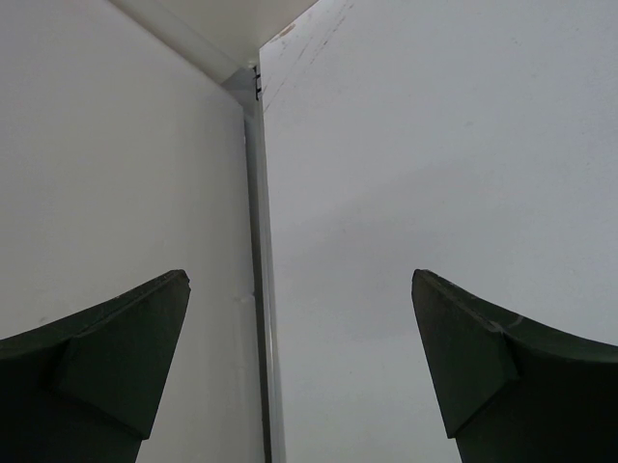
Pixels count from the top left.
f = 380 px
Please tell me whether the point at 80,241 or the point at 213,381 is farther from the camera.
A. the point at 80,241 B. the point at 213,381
B
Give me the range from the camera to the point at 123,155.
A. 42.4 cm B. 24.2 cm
A
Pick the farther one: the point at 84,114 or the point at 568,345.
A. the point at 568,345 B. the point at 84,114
B
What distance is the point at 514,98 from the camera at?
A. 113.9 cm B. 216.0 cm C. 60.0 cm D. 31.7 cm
D
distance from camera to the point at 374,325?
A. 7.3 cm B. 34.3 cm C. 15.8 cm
B
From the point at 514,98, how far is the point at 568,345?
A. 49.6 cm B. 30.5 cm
B
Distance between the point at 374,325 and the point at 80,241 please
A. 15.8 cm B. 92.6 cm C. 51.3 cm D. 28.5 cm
D
